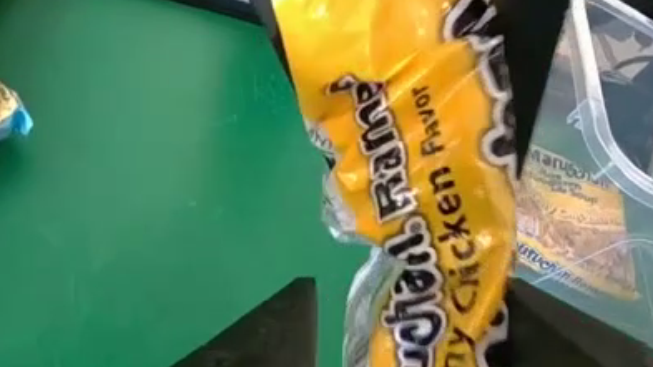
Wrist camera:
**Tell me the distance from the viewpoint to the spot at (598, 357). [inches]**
2.7 inches.

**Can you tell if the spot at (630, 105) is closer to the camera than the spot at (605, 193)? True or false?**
False.

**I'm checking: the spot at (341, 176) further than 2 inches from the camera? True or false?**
True.

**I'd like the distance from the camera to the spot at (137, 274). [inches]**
11.2 inches.

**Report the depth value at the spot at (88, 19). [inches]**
14.5 inches.

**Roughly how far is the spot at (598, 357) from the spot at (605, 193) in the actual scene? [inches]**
10.0 inches.

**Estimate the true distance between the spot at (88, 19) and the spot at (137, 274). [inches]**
7.4 inches.

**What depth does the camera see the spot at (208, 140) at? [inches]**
13.8 inches.

